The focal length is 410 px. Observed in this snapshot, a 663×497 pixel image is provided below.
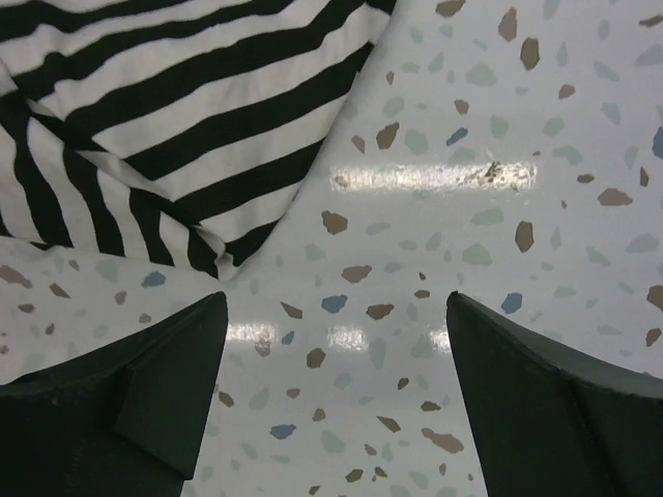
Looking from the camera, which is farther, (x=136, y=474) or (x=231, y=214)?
(x=231, y=214)

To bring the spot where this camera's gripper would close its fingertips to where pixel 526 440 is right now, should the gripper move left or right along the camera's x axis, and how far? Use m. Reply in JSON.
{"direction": "right", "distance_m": 0.042}

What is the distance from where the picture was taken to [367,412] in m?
0.291

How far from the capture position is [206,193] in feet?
0.856

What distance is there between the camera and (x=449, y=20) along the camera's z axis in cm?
26.7

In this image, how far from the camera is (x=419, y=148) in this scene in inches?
10.83

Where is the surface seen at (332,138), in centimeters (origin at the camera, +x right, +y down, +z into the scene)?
(-0.5, -8.0, 28.0)

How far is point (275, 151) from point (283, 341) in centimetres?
13.2

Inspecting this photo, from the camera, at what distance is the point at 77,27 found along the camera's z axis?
0.262 meters

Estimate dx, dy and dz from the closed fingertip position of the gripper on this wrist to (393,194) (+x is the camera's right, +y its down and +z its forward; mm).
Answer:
(38, -59, 129)

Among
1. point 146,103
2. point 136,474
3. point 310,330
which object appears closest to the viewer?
point 136,474

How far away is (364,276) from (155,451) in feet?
0.668

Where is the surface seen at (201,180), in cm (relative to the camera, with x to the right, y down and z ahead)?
(-8.8, -4.7, 26.0)

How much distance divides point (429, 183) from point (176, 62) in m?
0.181

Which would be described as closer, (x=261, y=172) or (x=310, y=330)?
(x=261, y=172)

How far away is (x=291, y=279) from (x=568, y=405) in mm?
232

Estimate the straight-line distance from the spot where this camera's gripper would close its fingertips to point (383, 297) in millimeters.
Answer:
139

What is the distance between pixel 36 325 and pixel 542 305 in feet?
1.230

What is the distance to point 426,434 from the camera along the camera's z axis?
0.943 ft

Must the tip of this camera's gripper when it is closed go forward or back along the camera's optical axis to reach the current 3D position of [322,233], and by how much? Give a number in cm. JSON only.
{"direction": "forward", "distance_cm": 13.6}

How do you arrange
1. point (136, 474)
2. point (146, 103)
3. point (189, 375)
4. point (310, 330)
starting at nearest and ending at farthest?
point (136, 474) → point (189, 375) → point (146, 103) → point (310, 330)

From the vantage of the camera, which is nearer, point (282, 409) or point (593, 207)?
point (593, 207)

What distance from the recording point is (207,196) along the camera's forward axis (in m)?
0.261

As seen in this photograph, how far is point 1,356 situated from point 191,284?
0.557 ft

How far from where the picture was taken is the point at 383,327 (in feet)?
0.937

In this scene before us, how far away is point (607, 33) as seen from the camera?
0.846 feet

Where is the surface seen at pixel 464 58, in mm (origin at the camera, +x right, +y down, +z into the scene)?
(83, -130, 268)
